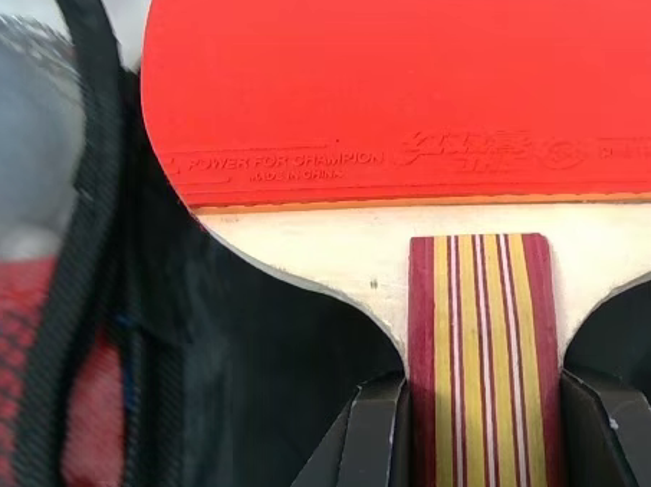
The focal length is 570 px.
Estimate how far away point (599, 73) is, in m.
0.115
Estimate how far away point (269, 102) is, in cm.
11.5
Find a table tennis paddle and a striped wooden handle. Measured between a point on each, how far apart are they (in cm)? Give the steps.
Table tennis paddle: at (466, 155), depth ≈ 11.2 cm
Striped wooden handle: at (482, 341), depth ≈ 9.2 cm
Difference across the image ≈ 3.6 cm
Depth difference = 11.2 - 9.2 = 2.0 cm
Total distance = √(difference across the image² + depth difference²) = √(3.6² + 2.0²) = 4.1 cm
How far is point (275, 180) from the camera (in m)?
0.112
